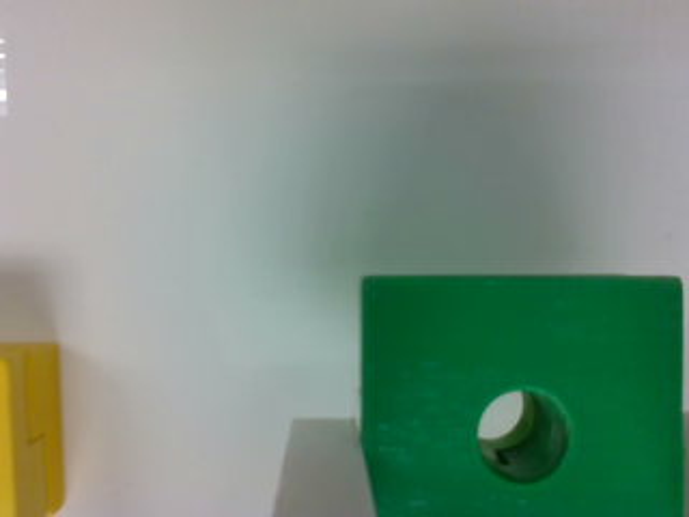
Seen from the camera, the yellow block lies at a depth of 181 millimeters.
